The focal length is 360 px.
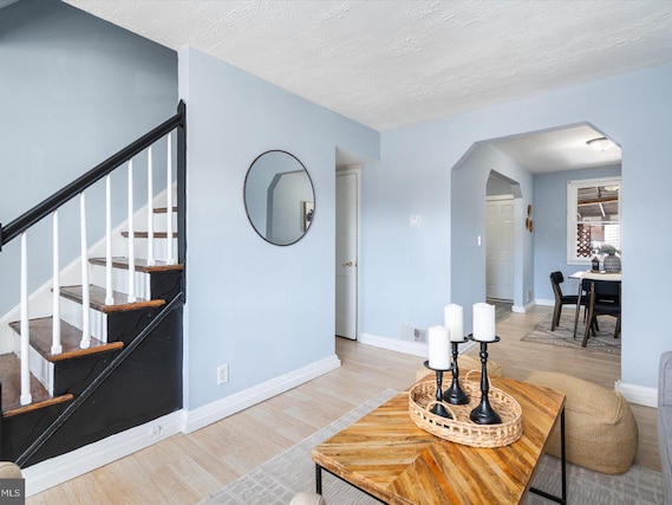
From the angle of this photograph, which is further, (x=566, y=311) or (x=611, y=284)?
(x=566, y=311)

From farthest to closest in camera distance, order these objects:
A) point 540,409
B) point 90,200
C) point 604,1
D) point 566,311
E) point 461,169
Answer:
point 566,311 > point 461,169 > point 90,200 > point 604,1 > point 540,409

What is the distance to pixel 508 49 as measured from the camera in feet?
7.52

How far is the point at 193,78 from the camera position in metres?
2.21

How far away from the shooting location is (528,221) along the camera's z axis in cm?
645

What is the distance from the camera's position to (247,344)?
8.42ft

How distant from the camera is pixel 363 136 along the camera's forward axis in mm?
3723

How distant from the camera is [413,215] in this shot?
378cm

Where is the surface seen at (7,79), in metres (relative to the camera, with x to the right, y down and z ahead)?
(-2.10, -1.10, 2.23)

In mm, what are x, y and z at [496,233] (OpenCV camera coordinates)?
(2952, -351, 6834)

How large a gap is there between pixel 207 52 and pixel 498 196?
5.86 metres

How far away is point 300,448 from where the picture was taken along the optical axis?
2033mm

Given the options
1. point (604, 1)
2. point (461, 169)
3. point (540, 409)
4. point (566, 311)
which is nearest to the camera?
point (540, 409)

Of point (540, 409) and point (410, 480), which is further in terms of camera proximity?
point (540, 409)

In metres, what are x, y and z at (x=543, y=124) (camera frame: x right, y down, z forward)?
(1.69, -1.04, 3.04)

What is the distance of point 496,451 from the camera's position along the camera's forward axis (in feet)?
3.89

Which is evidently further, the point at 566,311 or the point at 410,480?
the point at 566,311

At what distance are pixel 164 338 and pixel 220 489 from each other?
0.87 meters

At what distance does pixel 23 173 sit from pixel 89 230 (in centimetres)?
52

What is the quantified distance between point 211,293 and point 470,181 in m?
3.05

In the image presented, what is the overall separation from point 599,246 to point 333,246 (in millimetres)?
5420

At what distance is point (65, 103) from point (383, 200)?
2892mm

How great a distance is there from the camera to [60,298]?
228 cm
